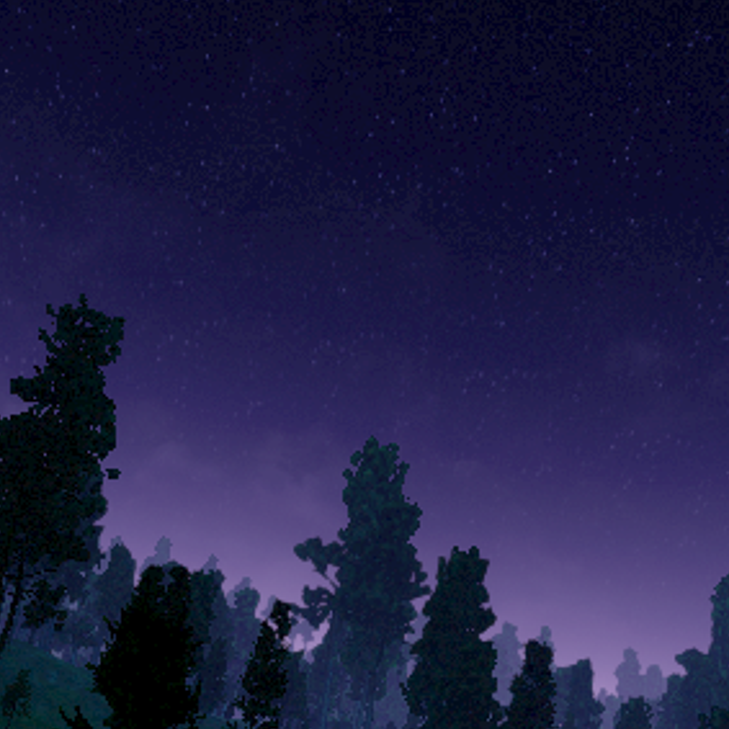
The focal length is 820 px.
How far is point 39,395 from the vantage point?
7878 centimetres

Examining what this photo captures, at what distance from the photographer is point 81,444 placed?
75.0m

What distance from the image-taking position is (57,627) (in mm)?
71452

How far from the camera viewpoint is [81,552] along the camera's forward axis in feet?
248

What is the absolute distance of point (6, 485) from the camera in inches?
3024
